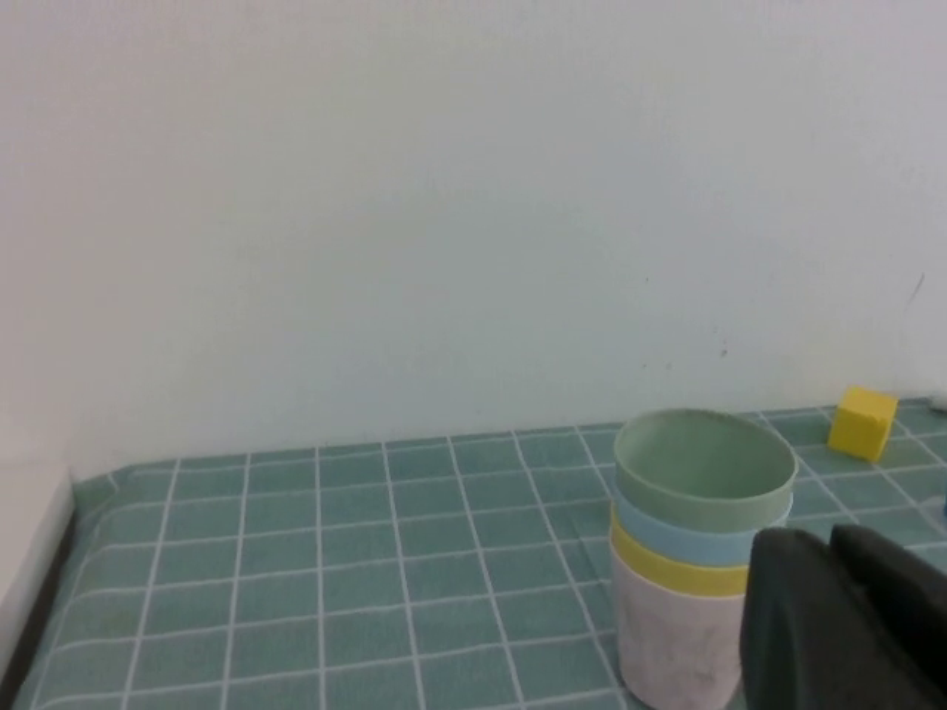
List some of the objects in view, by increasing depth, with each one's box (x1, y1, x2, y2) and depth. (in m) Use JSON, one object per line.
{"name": "stacked plastic cup", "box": [611, 410, 798, 710], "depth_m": 0.433}
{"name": "yellow cube", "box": [827, 386, 898, 462], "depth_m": 0.649}

